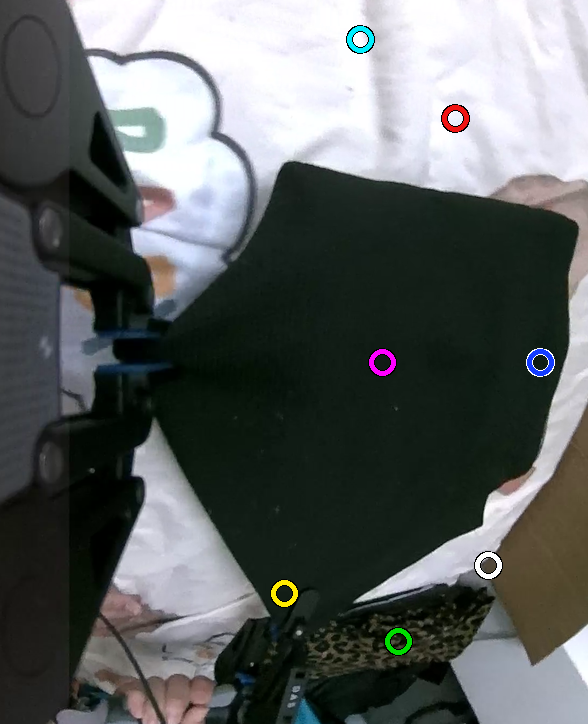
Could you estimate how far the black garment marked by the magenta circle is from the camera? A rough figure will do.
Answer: 0.22 m
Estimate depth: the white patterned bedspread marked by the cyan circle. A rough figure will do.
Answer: 0.14 m
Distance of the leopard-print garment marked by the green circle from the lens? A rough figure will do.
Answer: 0.40 m
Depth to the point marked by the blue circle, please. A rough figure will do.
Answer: 0.27 m
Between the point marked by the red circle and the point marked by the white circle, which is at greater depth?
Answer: the point marked by the white circle
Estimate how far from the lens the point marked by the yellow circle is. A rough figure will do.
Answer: 0.28 m
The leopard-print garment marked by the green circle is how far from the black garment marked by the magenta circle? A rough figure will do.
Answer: 0.40 m
